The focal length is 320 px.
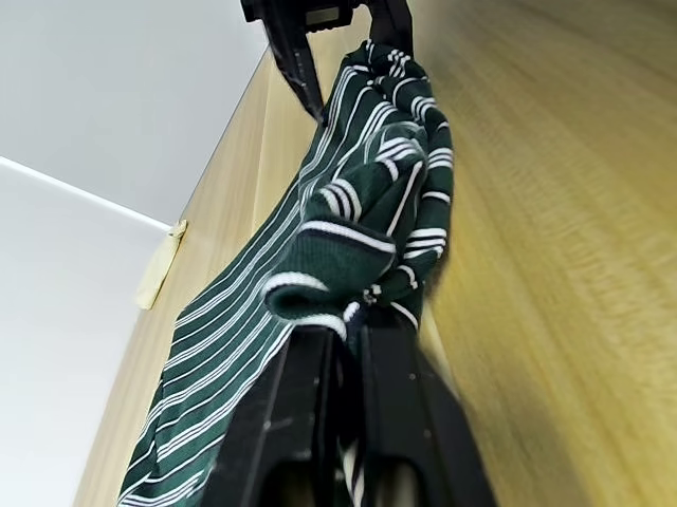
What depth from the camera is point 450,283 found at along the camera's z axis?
0.391 ft

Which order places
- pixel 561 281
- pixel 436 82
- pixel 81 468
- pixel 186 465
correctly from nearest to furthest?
pixel 561 281 → pixel 436 82 → pixel 186 465 → pixel 81 468

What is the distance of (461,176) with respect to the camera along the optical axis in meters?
0.136

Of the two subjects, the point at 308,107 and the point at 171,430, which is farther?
the point at 171,430

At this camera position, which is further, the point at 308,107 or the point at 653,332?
the point at 308,107

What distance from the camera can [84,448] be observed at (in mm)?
574

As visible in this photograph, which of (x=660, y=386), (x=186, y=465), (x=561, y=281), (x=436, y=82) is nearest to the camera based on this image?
(x=660, y=386)

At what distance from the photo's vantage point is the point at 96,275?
0.733 m

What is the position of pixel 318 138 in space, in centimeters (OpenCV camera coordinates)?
(-1.9, -10.7, 25.3)

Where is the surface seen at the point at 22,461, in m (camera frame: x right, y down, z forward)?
(-0.521, 0.305, 0.506)

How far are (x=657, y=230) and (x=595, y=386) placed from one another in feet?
0.140

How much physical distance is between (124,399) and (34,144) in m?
0.663

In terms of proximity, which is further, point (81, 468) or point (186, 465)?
point (81, 468)

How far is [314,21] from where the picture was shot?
19.6 centimetres

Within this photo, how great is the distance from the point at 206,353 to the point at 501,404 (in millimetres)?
259

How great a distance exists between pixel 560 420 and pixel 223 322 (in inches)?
10.19

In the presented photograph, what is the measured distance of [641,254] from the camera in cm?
8.2

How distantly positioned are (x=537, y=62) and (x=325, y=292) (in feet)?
0.428

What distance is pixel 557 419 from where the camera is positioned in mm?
83

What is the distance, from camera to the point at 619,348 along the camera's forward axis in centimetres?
7.9

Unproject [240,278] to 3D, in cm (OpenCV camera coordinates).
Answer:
(-9.4, 0.4, 29.5)

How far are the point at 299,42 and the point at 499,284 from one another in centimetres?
16.7

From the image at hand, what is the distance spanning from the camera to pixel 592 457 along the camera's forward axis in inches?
2.97
